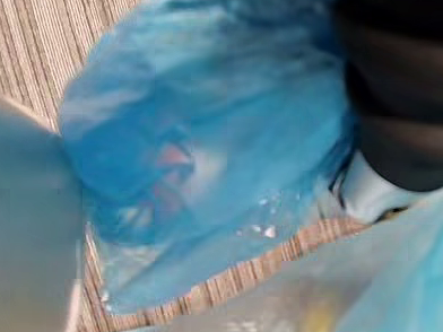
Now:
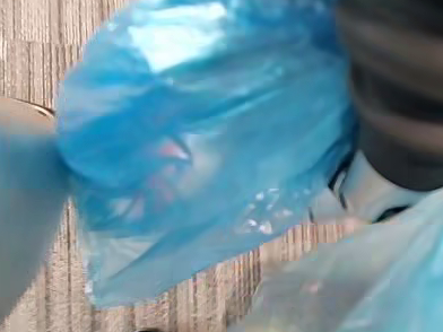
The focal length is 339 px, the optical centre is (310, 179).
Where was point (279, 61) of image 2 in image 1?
moved
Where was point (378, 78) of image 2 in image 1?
on the gripper
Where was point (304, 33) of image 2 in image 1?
moved
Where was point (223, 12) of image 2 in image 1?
moved
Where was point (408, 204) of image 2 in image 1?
on the gripper
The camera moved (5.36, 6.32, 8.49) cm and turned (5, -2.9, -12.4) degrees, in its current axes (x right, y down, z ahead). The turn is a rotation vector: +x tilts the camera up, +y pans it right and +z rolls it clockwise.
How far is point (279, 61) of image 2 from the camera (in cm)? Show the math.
Match in image 1: it moved, so can't triangulate
Estimated depth ≈ 6.6 cm
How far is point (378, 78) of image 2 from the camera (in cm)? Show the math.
Match in image 1: it moves with the camera, so can't triangulate
Estimated depth ≈ 6.3 cm
